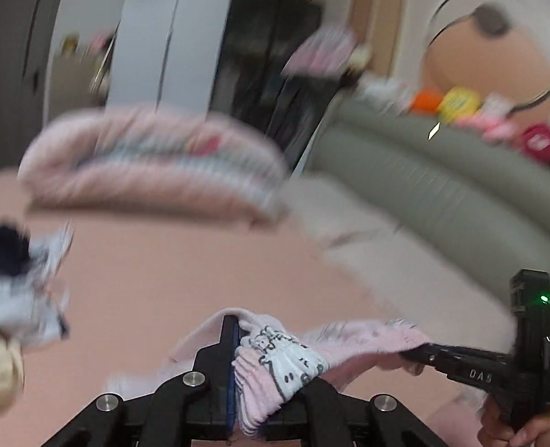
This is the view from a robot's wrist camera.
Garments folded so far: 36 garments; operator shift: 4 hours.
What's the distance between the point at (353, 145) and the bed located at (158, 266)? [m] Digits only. 1.22
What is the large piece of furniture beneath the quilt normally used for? It is normally used for sleeping or resting.
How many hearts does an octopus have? Three
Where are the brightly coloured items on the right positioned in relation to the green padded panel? On top of it
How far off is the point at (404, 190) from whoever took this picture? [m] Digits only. 1.19
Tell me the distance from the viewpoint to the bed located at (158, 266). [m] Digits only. 0.66
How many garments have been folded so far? 36 garments
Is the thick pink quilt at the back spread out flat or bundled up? Bundled up
